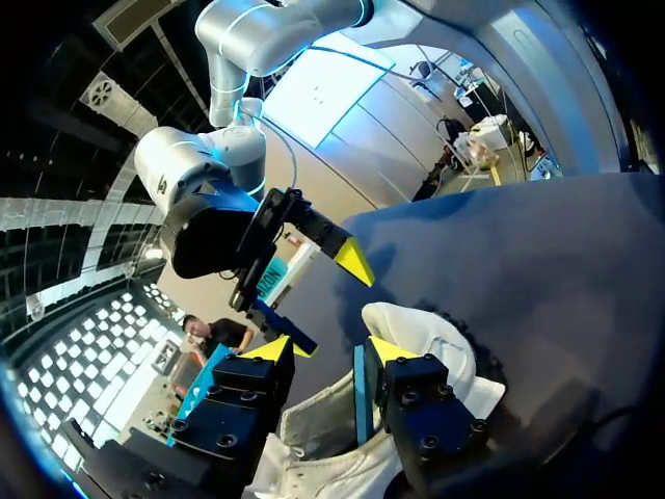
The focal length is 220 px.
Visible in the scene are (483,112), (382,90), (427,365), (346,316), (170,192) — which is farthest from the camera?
(382,90)

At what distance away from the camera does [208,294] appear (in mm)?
2189

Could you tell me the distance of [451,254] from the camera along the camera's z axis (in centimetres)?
26.9

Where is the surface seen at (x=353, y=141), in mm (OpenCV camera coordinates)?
(230, -1136, 2006)

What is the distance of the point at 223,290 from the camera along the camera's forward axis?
87.66 inches

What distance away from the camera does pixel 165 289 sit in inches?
80.99

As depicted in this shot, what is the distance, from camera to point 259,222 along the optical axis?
0.181 metres

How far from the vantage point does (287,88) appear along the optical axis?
55.83 inches

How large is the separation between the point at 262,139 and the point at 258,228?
0.206 meters

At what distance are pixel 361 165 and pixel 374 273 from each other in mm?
1903

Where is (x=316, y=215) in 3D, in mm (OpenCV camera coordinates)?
(-12, -31, 174)

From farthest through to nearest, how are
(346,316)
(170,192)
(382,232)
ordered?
(382,232)
(346,316)
(170,192)

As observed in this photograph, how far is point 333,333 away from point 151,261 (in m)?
6.253

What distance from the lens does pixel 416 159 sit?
2194mm

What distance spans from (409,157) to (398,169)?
0.754 ft

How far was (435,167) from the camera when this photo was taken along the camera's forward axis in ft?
7.360

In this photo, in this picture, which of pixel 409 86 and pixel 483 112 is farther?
pixel 409 86

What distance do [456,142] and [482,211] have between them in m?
2.126

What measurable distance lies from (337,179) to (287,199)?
197.2 cm

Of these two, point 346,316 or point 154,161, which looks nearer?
point 154,161

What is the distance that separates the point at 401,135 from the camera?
2105 millimetres

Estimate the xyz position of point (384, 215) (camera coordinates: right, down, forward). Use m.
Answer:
(0.148, -0.106, 0.584)

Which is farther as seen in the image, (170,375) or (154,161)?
(170,375)
